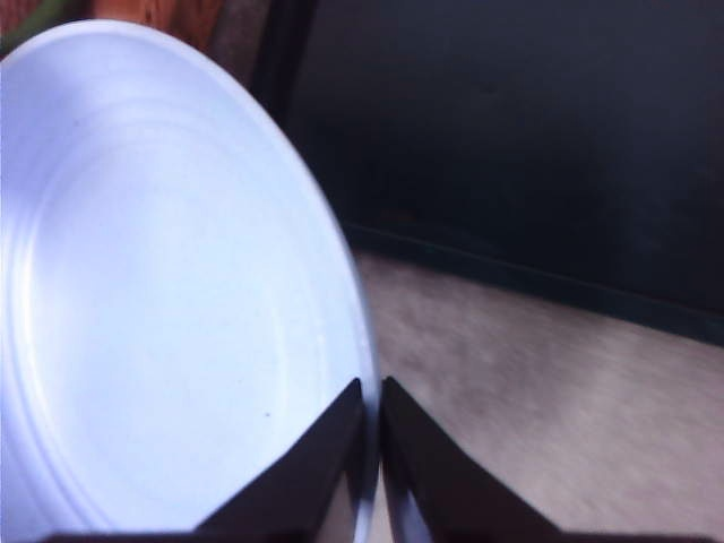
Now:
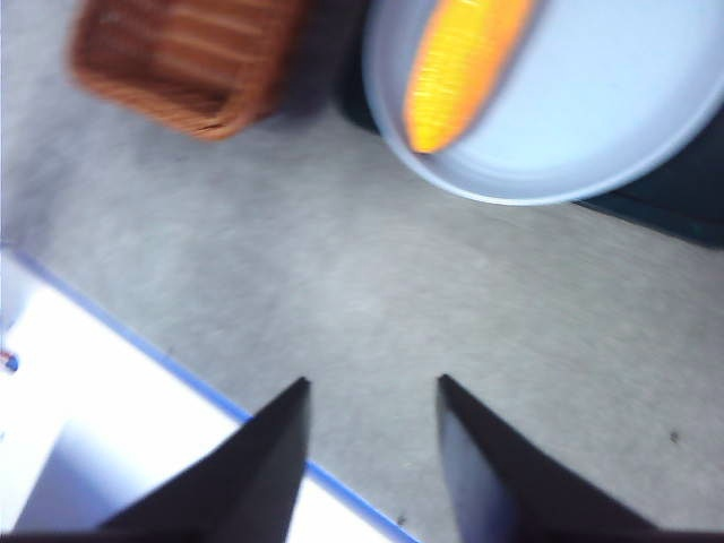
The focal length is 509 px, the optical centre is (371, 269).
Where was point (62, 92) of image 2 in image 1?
out of view
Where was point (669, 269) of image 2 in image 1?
[683, 382]
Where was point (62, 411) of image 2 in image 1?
out of view
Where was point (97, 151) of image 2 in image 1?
out of view
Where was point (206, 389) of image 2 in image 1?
out of view
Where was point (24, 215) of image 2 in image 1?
out of view
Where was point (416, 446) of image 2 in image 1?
out of view
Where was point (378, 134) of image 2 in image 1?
hidden
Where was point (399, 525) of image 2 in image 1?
out of view
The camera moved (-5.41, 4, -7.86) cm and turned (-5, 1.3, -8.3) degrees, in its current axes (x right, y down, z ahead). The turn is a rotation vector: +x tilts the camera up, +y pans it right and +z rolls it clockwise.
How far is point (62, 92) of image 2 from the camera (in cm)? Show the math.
Match in image 1: out of view, so can't triangulate
Depth ≈ 49.1 cm
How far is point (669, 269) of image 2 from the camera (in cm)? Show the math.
Match in image 1: (683, 382)
Lens distortion: small
Without the rotation = (683, 382) rotated by (5, -1.3, 8.3) degrees = (646, 377)
Disparity in y = 377 − 269 = 108 px
Pixels from centre = 377 − 269 = 108 px
Depth = (focal length × move down − pixels from centre × move ahead) ÷ disparity = (509 × 4 − 108 × (-7.86)) ÷ 108 = (2036 − (-848.88)) ÷ 108 = 2884.88 ÷ 108 = 26.7 cm
